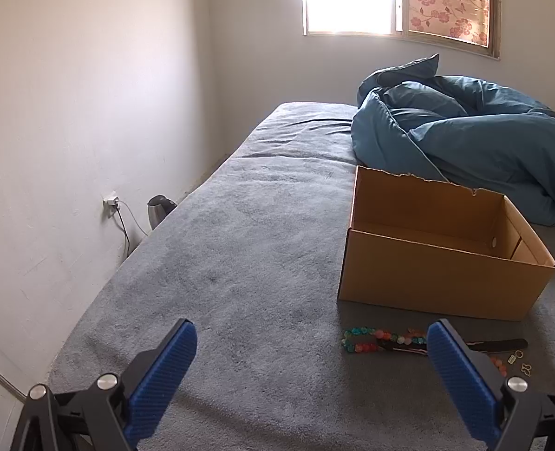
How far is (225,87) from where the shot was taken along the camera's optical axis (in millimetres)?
1961

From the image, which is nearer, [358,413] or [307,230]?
[358,413]

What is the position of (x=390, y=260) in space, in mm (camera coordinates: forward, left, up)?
(310, -130, -40)

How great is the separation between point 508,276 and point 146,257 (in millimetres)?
546

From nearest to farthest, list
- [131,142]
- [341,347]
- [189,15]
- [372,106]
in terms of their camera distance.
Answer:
[341,347] → [372,106] → [131,142] → [189,15]

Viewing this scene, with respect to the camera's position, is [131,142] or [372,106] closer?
[372,106]

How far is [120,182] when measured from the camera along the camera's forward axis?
121.4 cm

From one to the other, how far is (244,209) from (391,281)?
0.334 metres

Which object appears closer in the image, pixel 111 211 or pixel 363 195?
pixel 363 195

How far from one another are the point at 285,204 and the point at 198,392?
40.8 centimetres

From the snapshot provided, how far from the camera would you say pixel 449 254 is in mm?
278

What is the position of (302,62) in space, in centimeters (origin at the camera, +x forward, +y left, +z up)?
(175.6, -14.2, 113.4)

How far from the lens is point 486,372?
0.190ft

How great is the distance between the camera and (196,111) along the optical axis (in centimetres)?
176.8

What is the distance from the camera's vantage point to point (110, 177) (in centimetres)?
114.7

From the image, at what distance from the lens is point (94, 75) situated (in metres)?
0.927

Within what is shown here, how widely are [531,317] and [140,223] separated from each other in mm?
1564

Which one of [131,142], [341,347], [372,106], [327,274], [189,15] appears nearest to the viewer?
[341,347]

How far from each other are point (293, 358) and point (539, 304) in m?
0.411

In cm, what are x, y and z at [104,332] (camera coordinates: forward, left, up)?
(31.9, 24.1, -13.8)

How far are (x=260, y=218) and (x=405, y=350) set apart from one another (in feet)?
1.150

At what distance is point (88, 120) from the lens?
3.164 feet

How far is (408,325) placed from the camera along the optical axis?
31.9cm
